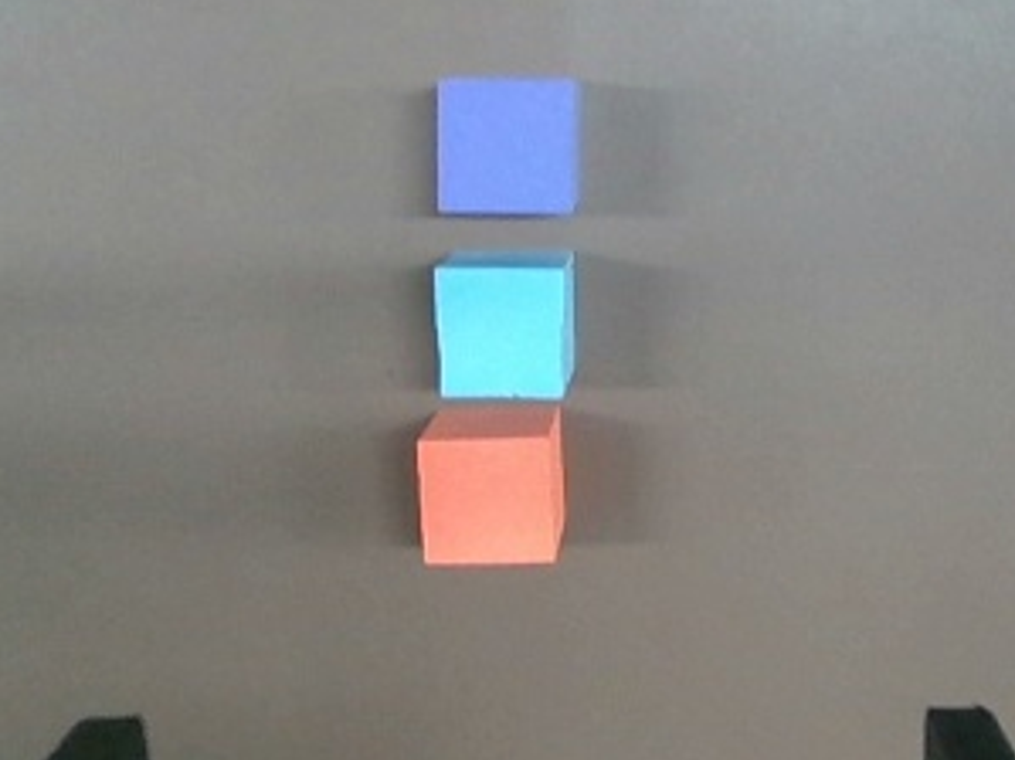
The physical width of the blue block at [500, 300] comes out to 62 mm.
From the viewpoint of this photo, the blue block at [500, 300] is 600 mm away.
